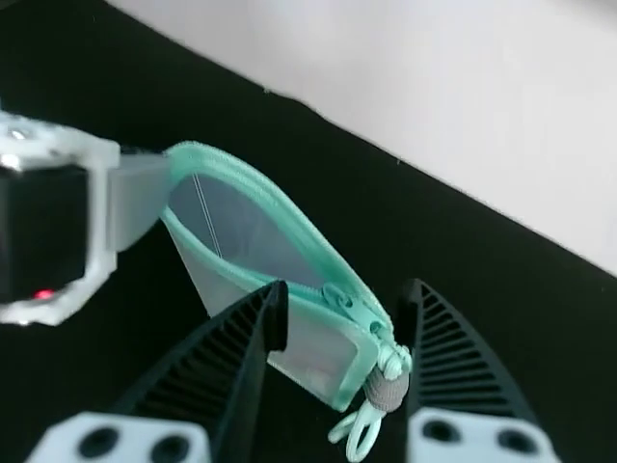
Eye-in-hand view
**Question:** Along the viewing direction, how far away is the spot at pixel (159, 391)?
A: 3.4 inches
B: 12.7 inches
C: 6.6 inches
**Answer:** A: 3.4 inches

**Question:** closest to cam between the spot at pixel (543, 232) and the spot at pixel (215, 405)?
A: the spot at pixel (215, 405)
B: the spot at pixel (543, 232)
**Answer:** A: the spot at pixel (215, 405)

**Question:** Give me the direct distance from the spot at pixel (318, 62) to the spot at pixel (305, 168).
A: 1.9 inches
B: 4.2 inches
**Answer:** B: 4.2 inches

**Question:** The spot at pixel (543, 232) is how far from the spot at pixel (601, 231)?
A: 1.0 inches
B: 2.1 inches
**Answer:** B: 2.1 inches

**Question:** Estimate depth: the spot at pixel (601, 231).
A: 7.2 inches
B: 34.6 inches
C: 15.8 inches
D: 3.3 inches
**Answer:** C: 15.8 inches

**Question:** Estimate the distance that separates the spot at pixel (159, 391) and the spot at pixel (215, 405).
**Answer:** 0.5 inches.

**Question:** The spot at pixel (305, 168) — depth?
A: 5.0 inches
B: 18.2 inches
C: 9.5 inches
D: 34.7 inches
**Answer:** B: 18.2 inches

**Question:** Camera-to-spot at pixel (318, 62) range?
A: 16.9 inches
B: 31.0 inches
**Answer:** A: 16.9 inches

